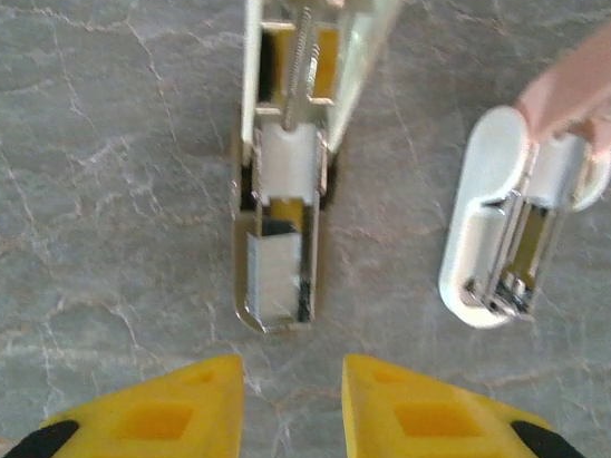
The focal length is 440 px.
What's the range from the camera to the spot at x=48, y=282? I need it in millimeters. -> I'd say 122mm.
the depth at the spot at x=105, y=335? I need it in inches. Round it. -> The spot at x=105, y=335 sits about 5in away.
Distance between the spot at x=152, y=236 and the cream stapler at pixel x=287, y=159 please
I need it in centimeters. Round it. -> About 5cm apart.
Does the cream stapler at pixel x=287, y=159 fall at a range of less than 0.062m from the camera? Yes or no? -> No
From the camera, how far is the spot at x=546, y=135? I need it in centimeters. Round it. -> That's 11cm.
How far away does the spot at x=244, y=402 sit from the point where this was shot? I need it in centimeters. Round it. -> Roughly 14cm from the viewpoint.
